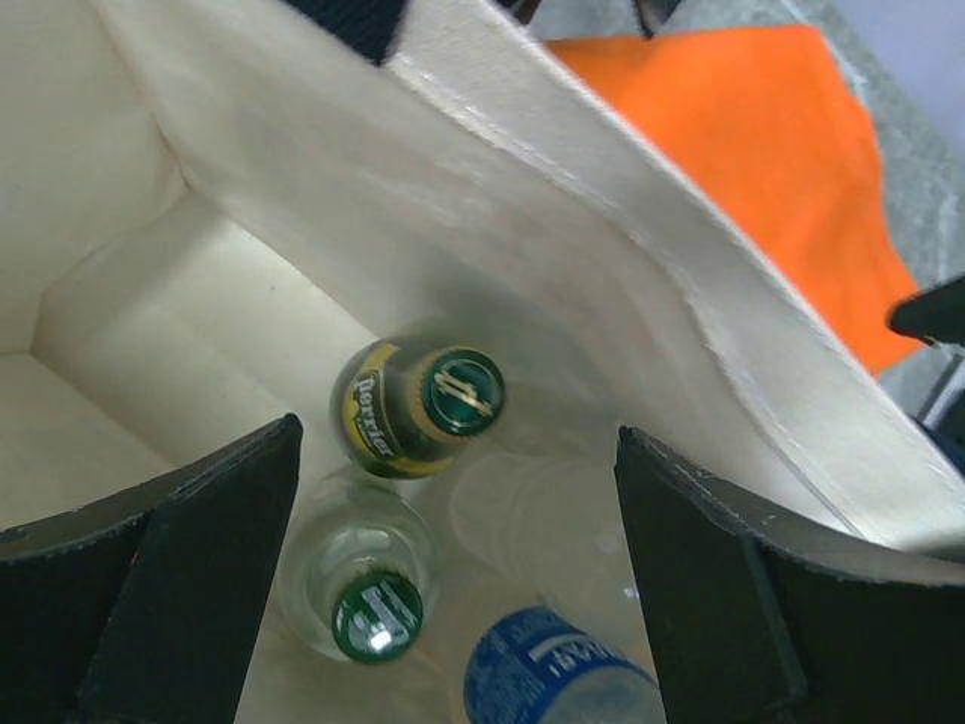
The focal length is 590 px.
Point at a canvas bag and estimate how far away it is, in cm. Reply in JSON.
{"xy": [238, 199], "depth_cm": 29.5}
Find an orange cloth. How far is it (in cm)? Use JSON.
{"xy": [751, 109], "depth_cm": 40.3}
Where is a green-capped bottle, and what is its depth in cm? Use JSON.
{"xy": [413, 398], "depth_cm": 17.1}
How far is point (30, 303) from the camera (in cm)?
26.4
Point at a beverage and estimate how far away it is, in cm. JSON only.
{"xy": [356, 566], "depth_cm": 18.5}
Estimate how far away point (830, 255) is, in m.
0.407
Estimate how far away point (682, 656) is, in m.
0.101
